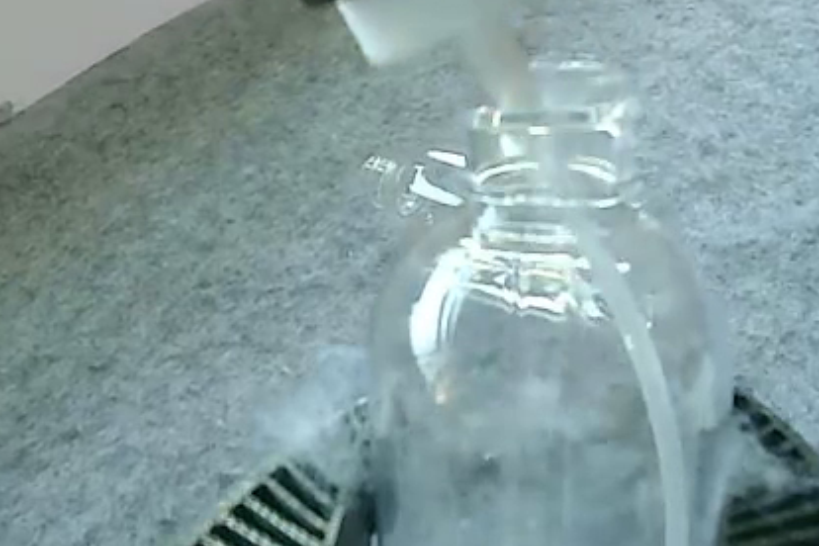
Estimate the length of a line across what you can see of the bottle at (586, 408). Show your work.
Physical size ≈ 5.0 cm
Edge pixels: (372, 408), (728, 408)
Size in pixels = 728 - 372 = 356 px
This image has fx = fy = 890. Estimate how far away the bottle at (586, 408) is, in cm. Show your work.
Distance from the camera = focal length × physical size / size in pixels = 890 × 5.0 / 356 = 12.5 cm
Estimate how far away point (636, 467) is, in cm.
12.0
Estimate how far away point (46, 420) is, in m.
0.288
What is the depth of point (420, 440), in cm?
12.6
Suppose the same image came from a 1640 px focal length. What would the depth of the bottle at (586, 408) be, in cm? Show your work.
Distance from the camera = focal length × physical size / size in pixels = 1640 × 5.0 / 356 = 23.0 cm
